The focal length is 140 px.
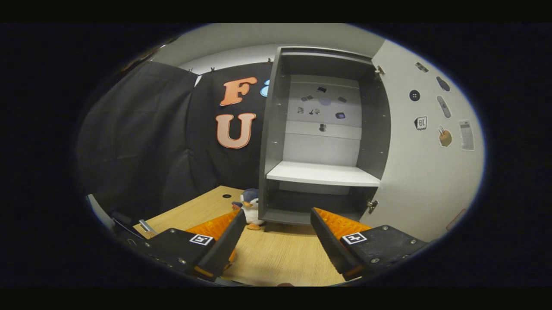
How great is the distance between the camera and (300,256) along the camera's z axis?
12.89 inches

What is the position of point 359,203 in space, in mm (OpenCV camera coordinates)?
(354, 217, 485)

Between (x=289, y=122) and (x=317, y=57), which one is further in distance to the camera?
(x=289, y=122)

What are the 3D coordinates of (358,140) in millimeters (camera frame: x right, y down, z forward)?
(409, -105, 601)

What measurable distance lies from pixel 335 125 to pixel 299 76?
14.22 inches

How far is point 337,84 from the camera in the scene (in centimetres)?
59.0

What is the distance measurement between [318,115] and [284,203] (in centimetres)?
50.2

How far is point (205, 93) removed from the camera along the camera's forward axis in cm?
86.1

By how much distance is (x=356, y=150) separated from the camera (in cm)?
60.8

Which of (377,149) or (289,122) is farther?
(289,122)

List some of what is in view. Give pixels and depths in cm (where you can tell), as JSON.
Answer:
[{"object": "penguin", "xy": [250, 207], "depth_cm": 48.9}, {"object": "door", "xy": [431, 164]}, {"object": "cabinet", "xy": [321, 141], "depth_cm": 64.5}]

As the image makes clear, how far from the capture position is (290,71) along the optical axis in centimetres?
57.8

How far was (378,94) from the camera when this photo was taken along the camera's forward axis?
1.180ft

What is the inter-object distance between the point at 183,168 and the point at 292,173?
0.828m

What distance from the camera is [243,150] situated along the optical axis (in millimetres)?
882

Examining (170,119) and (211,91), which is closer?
(170,119)

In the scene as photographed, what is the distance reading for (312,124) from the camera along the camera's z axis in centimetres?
64.1

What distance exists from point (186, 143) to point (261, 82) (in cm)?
74.2
